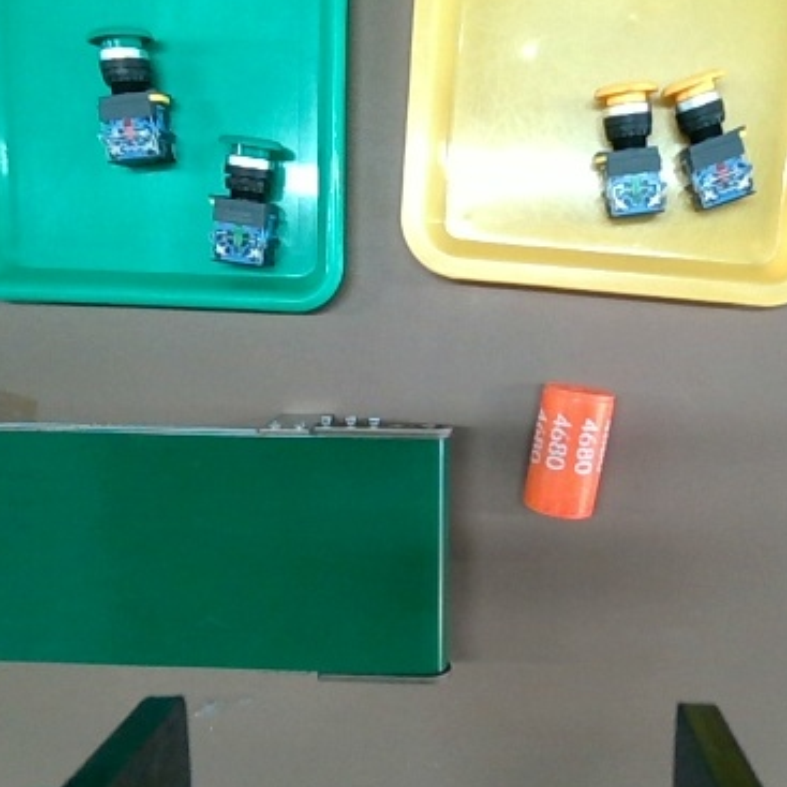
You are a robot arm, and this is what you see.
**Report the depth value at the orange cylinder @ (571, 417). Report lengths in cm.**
51.8 cm

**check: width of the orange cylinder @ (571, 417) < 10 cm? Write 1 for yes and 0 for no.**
1

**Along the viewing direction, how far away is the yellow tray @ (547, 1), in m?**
0.512 m

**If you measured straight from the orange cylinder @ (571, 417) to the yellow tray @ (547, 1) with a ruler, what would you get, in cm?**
25.9 cm

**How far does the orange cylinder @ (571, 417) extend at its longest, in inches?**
3.3 in

